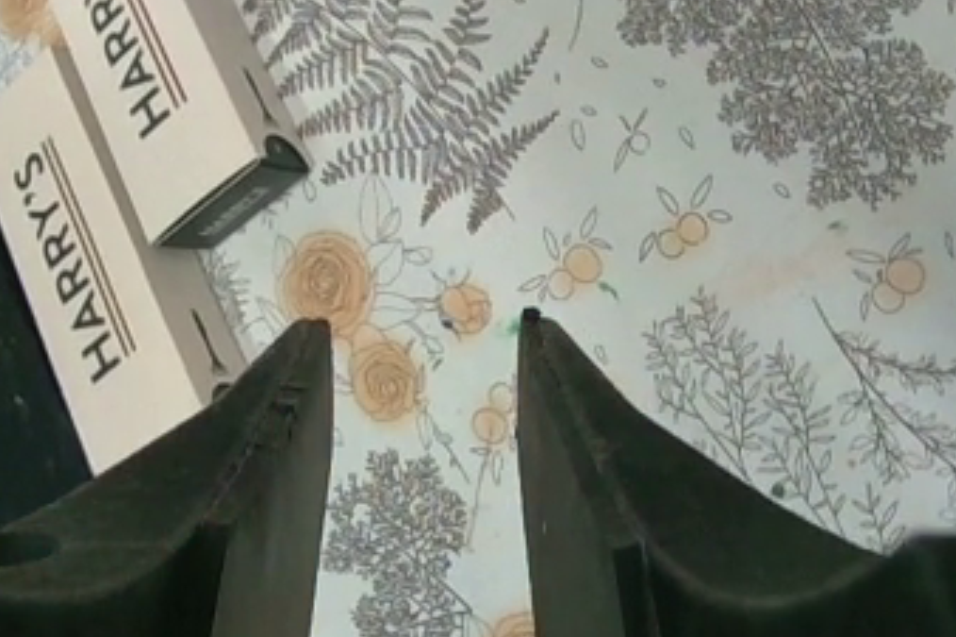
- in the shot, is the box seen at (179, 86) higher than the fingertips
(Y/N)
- Y.
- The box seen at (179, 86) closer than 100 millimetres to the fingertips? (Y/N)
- N.
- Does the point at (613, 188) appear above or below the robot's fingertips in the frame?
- Above.
